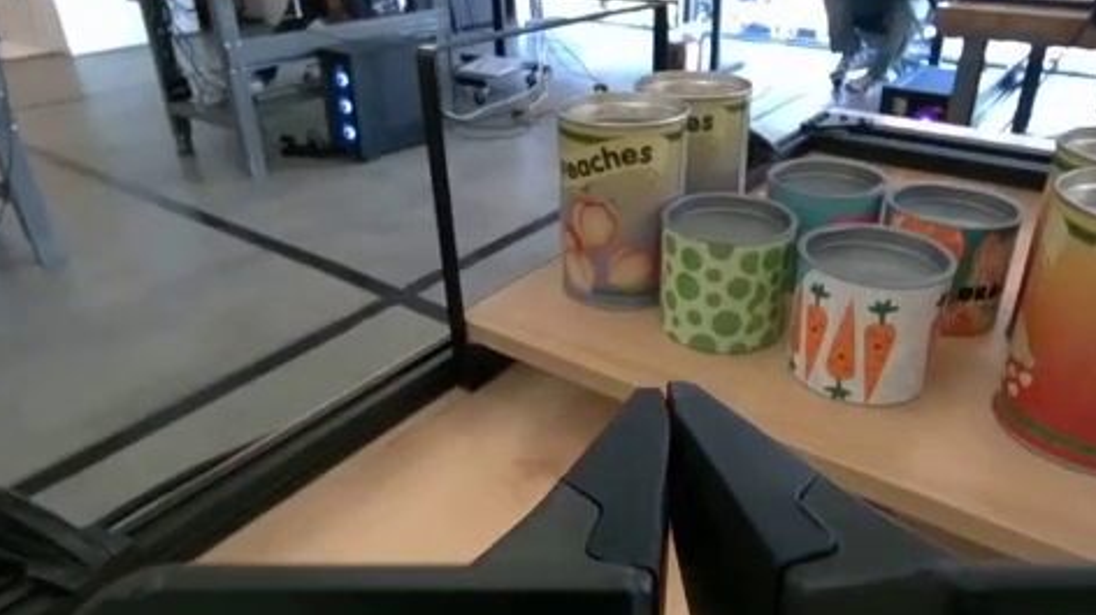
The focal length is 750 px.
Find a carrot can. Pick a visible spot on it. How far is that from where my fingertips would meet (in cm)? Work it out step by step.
Where the fingertips would meet: pixel (662, 417), depth ≈ 11.0 cm
Carrot can: pixel (876, 270), depth ≈ 32.1 cm
Ahead = object depth - fingertip depth = 32.1 - 11.0 = 21.1 cm
Right of the fingertips ≈ 11.1 cm
Down from the fingertips ≈ -2.6 cm
Straight-line distance = √(ahead² + right² + down²) = √(21.1² + 11.1² + (-2.6)²) = 24.0 cm
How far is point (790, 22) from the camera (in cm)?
439.9
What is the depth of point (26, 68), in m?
4.616
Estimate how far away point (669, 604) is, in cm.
28.4
